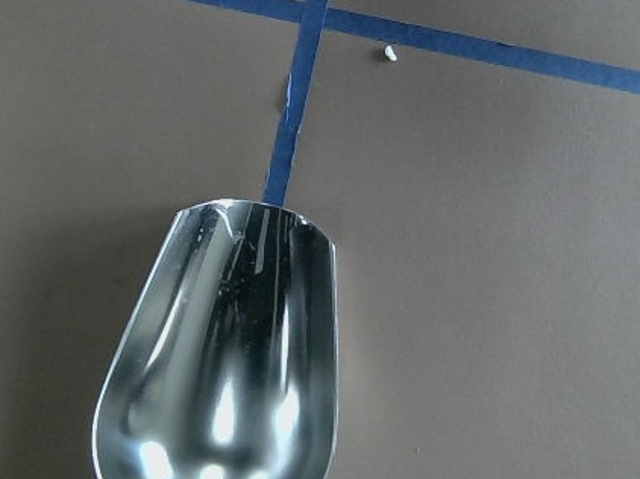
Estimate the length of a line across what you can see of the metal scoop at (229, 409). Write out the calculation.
Physical size ≈ 9.9 cm
Opposite edges: (96, 409), (335, 409)
Size in the image = 335 − 96 = 239 px
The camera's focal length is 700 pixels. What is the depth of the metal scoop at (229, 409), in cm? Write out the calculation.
Distance from the camera = focal length × physical size ÷ size in the image = 700 × 9.9 ÷ 239 = 29.0 cm
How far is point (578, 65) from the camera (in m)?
0.32
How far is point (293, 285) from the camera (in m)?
0.31
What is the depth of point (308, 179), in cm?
32.4
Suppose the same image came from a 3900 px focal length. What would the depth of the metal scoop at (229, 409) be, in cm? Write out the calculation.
Distance from the camera = focal length × physical size ÷ size in the image = 3900 × 9.9 ÷ 239 = 161.5 cm
